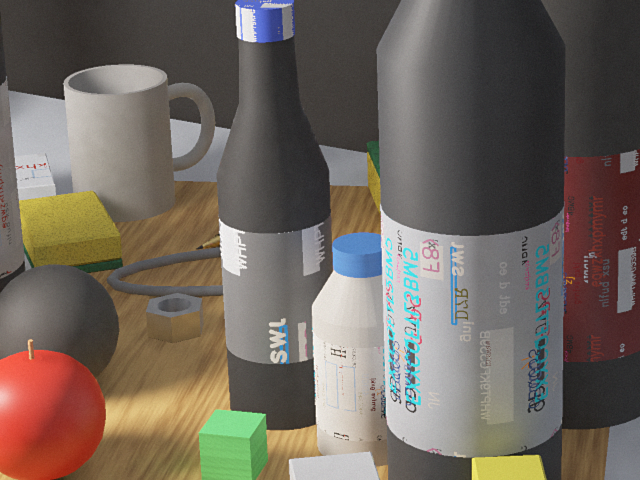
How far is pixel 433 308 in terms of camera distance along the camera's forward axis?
94.8 centimetres

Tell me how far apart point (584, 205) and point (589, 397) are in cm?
11.0

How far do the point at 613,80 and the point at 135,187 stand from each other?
468 mm

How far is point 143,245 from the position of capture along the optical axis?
53.23 inches

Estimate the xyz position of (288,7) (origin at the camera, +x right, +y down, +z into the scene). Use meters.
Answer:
(-0.016, -0.119, 1.027)

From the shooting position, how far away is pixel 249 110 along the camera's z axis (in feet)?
3.423

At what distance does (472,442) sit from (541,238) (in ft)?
0.348

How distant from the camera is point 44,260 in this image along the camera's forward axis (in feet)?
4.256

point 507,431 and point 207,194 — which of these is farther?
point 207,194

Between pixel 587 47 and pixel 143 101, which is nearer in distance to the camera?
pixel 587 47

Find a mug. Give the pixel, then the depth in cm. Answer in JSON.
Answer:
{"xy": [129, 137], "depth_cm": 137.3}

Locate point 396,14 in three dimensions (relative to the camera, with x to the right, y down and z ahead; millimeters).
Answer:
(35, -104, 932)

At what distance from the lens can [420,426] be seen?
0.977 meters

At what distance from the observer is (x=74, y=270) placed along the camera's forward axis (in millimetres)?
1131

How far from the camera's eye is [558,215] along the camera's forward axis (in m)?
0.951

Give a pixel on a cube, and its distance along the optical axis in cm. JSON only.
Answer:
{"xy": [233, 446], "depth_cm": 103.1}

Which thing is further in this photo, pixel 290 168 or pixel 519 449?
pixel 290 168

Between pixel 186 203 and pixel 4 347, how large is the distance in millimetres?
330

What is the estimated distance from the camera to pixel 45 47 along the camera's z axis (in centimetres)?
185.7
